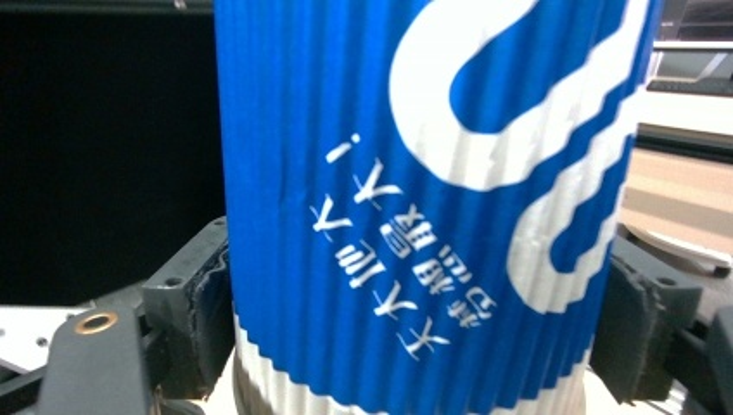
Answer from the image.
> Distance from camera to pixel 666,211 minus distance to pixel 64,173: what is it? Round it.
Relative to pixel 64,173, pixel 666,211 is further back by 24cm.
> Distance between pixel 201,149 and pixel 666,211 please
Round it.
The Euclidean distance from pixel 201,149 to pixel 666,211 measures 151cm.
> How far is it from pixel 64,173 over to pixel 168,66? Round it.
From pixel 64,173 to pixel 168,66 it is 39cm.
